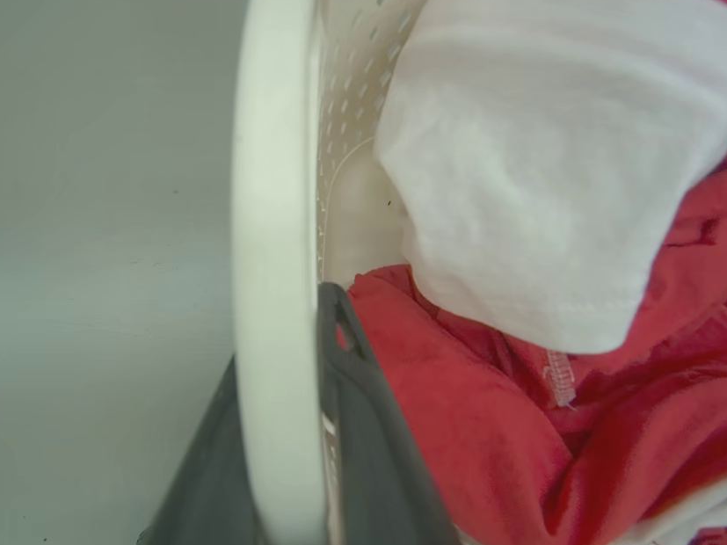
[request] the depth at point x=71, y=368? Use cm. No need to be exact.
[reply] roughly 30 cm
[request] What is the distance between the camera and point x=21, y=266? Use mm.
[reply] roughly 312 mm
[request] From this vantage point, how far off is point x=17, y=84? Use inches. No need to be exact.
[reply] roughly 13 in
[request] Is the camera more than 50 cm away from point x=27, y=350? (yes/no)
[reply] no
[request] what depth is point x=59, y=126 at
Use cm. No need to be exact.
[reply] roughly 33 cm
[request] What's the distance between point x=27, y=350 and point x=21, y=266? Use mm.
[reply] roughly 70 mm
